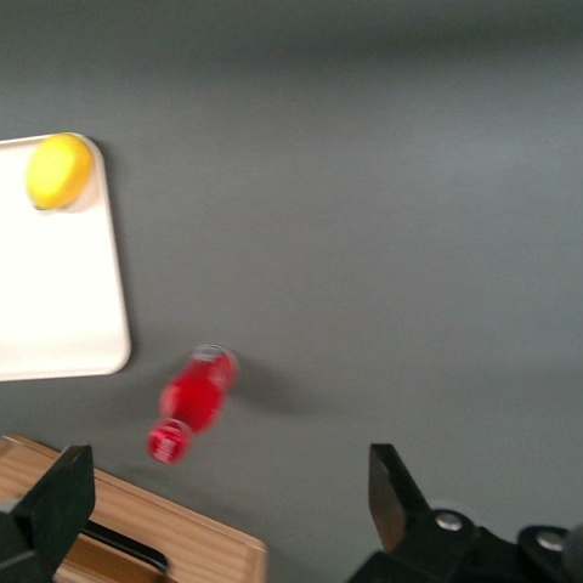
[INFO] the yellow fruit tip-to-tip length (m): 0.08
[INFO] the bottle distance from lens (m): 0.41
